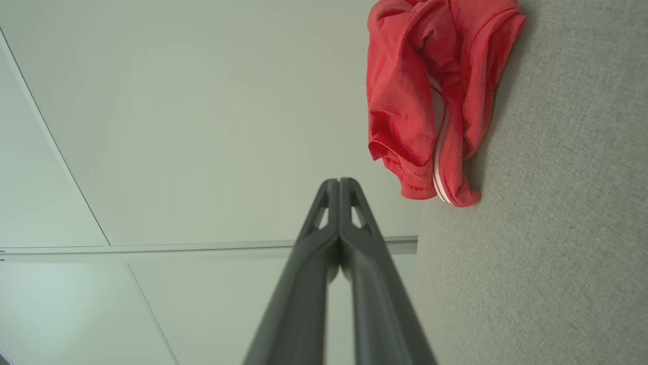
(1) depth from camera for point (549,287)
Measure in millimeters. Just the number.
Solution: 180
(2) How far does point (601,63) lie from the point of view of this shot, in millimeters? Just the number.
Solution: 127
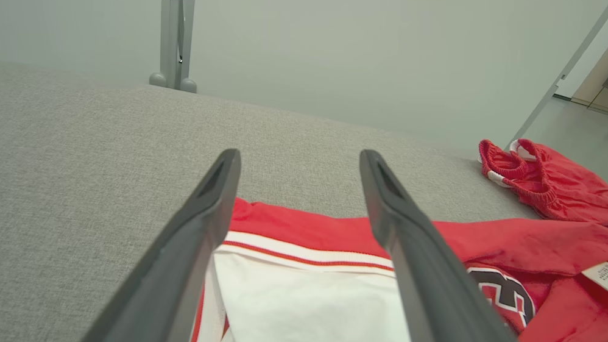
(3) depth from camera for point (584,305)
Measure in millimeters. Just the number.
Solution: 256
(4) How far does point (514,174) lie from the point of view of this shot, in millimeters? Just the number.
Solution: 407
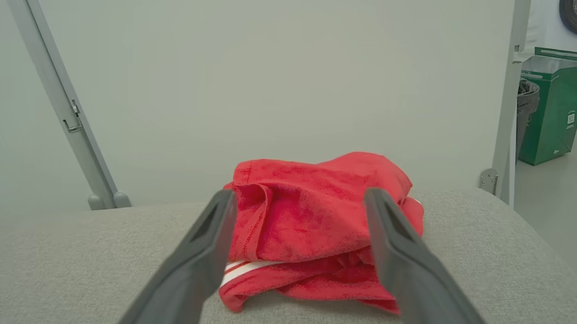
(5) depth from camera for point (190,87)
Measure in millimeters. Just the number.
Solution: 665
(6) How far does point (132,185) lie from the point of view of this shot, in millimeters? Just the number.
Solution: 797
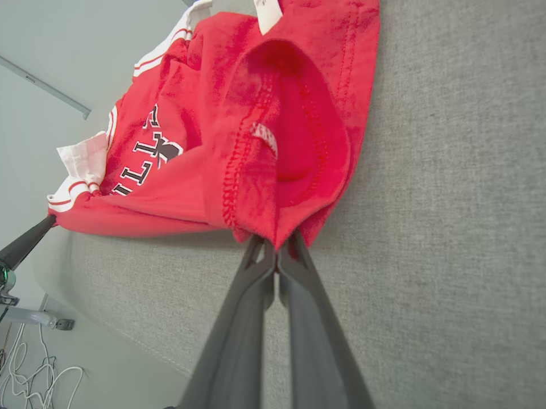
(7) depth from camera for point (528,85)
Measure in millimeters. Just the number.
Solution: 96
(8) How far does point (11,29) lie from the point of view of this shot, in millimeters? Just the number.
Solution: 814
